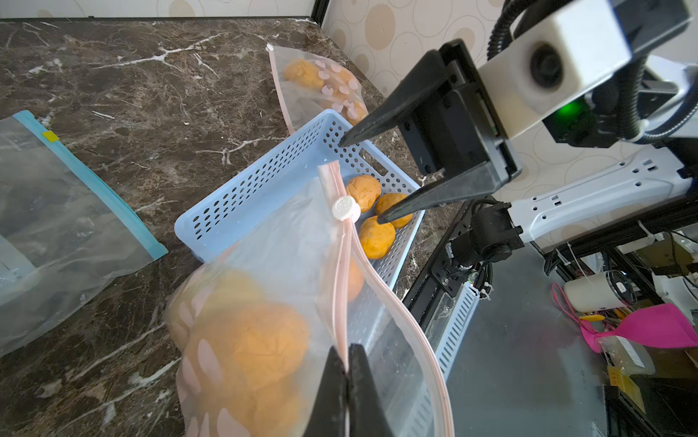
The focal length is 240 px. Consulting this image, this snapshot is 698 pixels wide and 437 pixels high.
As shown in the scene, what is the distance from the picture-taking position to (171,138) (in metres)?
0.392

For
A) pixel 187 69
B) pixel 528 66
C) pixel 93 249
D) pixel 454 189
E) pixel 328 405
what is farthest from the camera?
pixel 187 69

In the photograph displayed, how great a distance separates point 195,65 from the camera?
0.480m

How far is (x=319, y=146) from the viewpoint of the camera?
0.516m

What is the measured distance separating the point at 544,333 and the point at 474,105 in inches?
25.26

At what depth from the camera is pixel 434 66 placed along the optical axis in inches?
6.32

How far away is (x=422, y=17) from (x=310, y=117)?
1.481ft

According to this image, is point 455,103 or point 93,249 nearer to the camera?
point 455,103

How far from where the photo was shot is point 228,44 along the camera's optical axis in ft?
1.798

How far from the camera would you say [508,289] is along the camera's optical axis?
0.584m

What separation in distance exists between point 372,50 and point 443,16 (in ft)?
0.730

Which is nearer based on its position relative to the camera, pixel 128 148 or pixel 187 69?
pixel 128 148

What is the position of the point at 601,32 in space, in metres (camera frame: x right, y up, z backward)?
(0.098, 0.066, -0.094)

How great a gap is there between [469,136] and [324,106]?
1.310ft

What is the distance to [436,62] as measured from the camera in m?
0.160

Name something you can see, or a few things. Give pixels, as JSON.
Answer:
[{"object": "slider", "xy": [344, 208]}]

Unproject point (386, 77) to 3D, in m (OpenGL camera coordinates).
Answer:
(0.129, 0.425, -0.790)

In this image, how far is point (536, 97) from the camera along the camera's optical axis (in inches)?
5.10
